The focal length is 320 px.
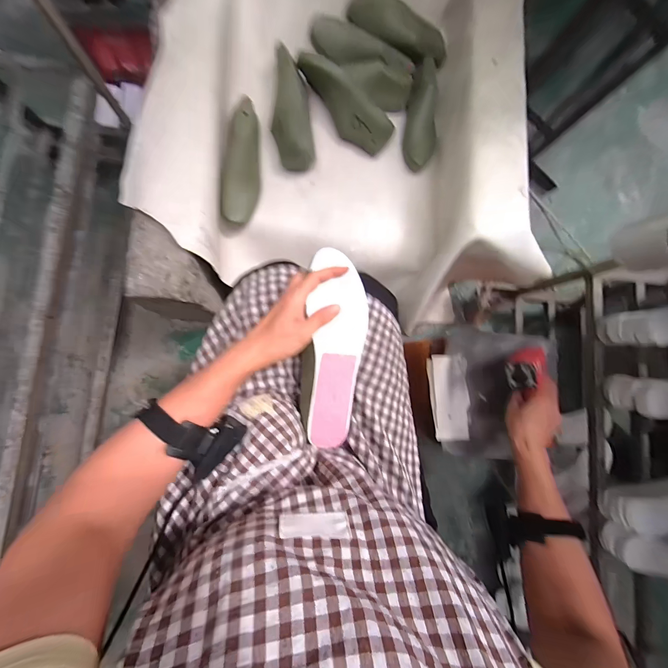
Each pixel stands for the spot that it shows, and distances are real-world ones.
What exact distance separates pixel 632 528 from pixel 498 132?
0.80 m

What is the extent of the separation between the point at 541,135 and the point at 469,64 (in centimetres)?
54.9

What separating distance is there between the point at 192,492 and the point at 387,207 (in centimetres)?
71.3

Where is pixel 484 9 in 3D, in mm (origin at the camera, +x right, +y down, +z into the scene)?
(322, -695, 676)

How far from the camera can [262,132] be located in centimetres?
71.0

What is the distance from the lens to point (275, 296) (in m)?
0.43

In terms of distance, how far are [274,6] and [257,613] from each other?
1.00 m

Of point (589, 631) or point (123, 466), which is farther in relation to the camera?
point (589, 631)

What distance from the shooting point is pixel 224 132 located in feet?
2.18

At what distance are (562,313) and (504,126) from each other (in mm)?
701

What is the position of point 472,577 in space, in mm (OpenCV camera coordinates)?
(125, 220, 285)

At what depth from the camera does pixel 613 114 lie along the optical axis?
110.8 cm

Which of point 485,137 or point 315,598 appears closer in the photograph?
point 315,598

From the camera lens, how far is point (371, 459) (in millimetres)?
419

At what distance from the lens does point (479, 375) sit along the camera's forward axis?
65.0 centimetres

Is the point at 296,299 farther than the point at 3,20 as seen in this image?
No

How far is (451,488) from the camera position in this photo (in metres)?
0.96

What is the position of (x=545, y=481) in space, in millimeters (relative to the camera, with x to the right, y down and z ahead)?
(309, 216, 463)

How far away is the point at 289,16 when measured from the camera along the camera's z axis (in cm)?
69.3

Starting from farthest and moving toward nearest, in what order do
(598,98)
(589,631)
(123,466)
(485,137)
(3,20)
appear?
1. (3,20)
2. (598,98)
3. (485,137)
4. (589,631)
5. (123,466)

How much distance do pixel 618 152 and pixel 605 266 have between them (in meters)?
0.87

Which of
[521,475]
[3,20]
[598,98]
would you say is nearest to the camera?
[521,475]

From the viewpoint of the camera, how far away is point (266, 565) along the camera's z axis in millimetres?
220
